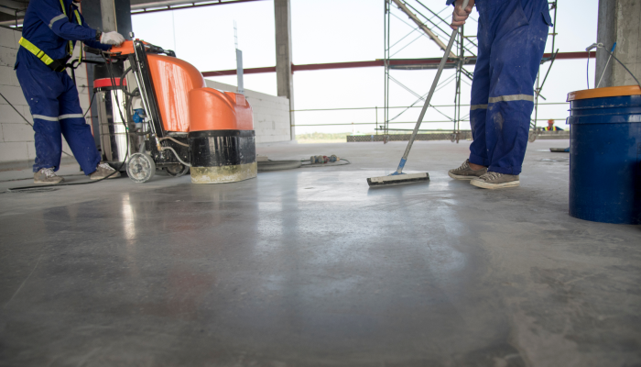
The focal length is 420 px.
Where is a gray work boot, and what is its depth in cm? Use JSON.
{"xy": [495, 181], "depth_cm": 227.7}
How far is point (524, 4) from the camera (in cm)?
221.3
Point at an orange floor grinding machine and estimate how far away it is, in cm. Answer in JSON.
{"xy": [169, 118], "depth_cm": 285.9}
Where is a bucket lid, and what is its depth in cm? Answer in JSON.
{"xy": [604, 93], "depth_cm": 151.0}
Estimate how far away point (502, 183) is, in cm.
228.6
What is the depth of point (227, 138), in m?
2.749
